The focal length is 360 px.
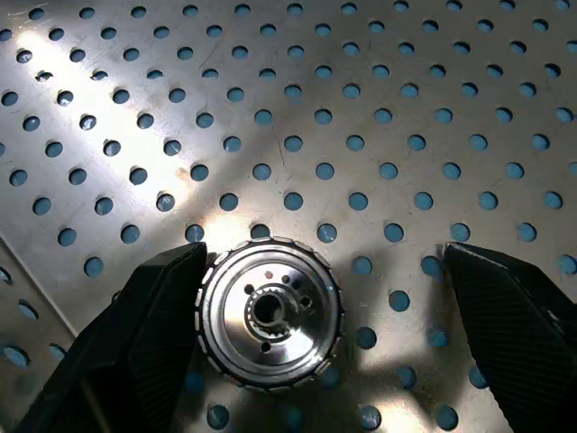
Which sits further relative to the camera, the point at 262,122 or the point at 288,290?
the point at 262,122

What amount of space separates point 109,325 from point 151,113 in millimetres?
82

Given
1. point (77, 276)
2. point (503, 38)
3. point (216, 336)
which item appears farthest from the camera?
point (503, 38)

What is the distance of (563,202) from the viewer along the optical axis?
0.11 metres

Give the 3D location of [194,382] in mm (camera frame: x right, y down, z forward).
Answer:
(-24, 46, 98)

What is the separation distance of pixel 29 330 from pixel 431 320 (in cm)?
11.5

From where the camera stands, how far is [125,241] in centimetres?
10.9

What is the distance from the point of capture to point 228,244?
0.358 ft

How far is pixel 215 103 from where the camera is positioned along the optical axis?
0.12 m

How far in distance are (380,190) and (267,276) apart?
48 mm

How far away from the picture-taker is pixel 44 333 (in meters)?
0.10

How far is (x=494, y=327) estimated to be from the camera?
7.8 centimetres

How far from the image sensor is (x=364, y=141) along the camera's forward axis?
0.391 feet

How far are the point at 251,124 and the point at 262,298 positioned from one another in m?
0.06

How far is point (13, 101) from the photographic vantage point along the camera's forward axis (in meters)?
0.12

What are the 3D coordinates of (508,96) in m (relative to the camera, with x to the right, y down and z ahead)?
(0.080, -0.043, 0.124)

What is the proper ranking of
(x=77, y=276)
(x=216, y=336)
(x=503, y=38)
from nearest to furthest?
(x=216, y=336)
(x=77, y=276)
(x=503, y=38)

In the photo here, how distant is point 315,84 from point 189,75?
4.6 centimetres

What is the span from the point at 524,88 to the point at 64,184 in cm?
16.2

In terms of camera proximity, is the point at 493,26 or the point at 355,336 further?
the point at 493,26

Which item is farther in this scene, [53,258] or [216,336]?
[53,258]

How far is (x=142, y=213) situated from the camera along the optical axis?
0.11 meters

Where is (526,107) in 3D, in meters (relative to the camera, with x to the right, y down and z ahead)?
(0.086, -0.039, 0.123)
